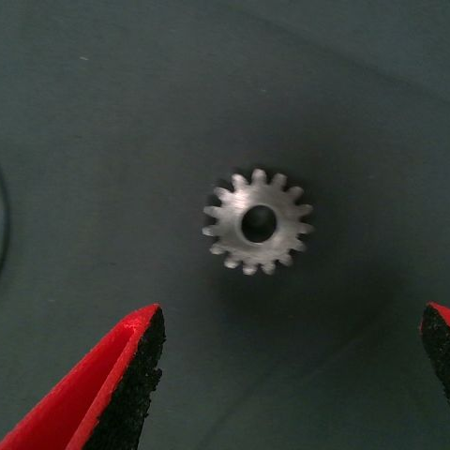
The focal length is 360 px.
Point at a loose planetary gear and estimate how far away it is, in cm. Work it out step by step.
Position in the image: (259, 223)
Edges: (223, 187), (291, 255)
Size in the image = sqrt((291 - 223)**2 + (255 - 187)**2) = 96 px
True size ~ 4.4 cm
Distance from the camera = focal length * true size / size in the image = 360 * 4.4 / 96 = 16.5 cm
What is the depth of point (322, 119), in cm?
15.7
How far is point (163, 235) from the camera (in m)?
0.161
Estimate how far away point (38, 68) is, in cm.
13.9
